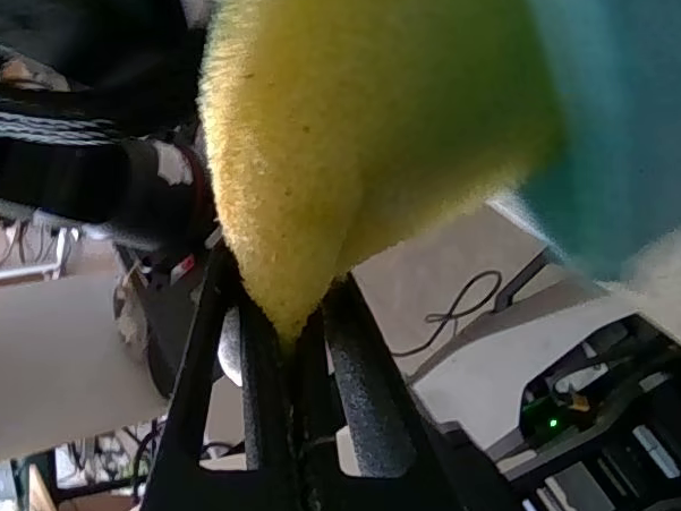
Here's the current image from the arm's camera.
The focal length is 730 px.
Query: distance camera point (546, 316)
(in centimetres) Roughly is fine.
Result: 110 cm
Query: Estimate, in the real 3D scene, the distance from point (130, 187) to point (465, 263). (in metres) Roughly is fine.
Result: 0.81 m
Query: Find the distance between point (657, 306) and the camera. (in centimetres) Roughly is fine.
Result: 34 cm
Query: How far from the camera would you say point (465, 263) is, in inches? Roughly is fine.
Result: 49 in
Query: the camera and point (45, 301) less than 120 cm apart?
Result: Nope
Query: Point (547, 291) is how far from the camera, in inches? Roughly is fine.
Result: 44 in
